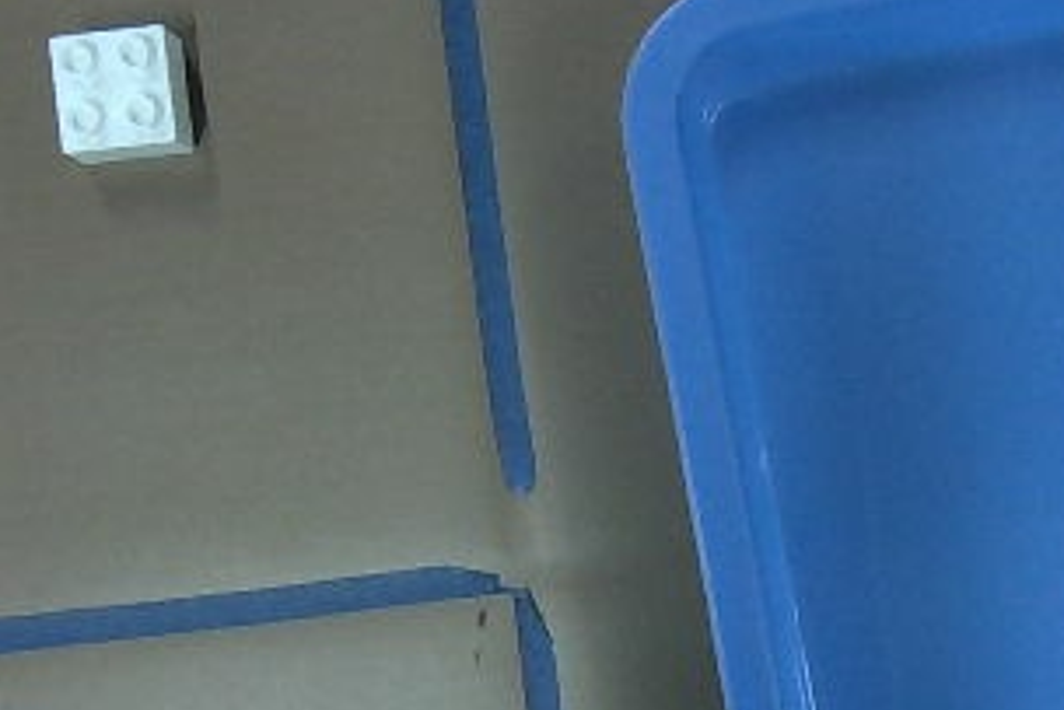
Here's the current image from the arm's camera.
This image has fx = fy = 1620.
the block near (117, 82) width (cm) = 3.5
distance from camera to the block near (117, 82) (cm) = 44.4
